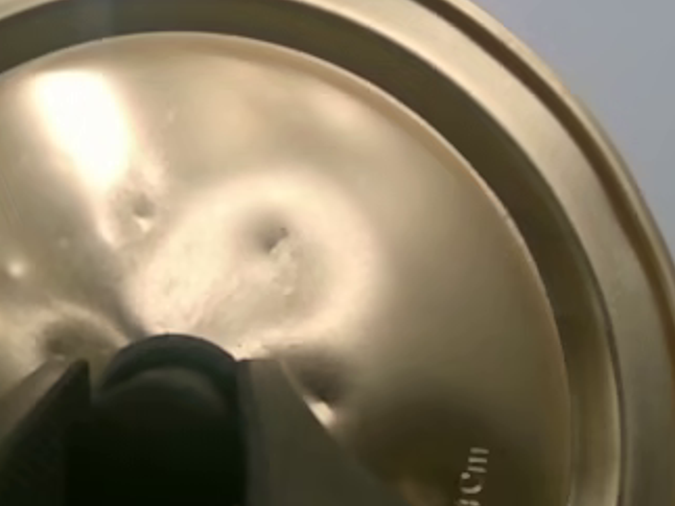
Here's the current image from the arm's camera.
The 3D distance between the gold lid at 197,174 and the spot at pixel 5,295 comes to 3.8 cm.
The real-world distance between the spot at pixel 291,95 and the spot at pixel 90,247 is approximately 4.3 cm.
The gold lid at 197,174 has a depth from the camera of 13.8 cm.
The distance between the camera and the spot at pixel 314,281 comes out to 13.8 cm.
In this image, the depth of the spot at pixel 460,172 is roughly 14.3 cm.
